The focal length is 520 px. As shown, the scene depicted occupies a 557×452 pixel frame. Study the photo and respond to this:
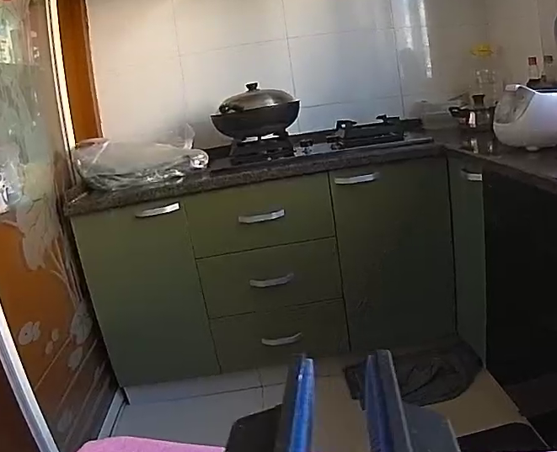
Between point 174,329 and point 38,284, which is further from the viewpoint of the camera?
point 174,329

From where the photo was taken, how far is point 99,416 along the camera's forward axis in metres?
1.637

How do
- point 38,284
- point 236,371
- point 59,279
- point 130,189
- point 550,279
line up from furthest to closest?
point 236,371 → point 130,189 → point 59,279 → point 38,284 → point 550,279

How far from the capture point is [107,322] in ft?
5.810

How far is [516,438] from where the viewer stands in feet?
4.193

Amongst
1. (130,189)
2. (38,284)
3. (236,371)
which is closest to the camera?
(38,284)

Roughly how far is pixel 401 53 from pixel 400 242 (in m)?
0.896

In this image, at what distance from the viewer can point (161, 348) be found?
5.933 feet

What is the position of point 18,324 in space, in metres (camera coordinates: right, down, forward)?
(-0.707, 0.256, 1.264)

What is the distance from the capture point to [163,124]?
2.129m

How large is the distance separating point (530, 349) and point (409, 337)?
2.089ft

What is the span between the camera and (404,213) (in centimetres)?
169.9

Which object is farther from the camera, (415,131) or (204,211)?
(415,131)

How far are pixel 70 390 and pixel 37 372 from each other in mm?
202

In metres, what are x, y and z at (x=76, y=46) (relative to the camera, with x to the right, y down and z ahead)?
(-0.835, -0.730, 1.922)

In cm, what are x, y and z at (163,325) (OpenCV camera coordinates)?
(-40.8, 34.6, 178.2)

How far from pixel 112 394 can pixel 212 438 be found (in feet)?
1.522

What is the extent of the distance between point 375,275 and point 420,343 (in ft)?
1.114

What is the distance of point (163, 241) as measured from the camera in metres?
1.697

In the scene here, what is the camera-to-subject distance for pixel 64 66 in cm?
179.8

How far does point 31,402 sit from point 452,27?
6.989ft

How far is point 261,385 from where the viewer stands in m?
1.878

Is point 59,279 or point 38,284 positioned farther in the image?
point 59,279
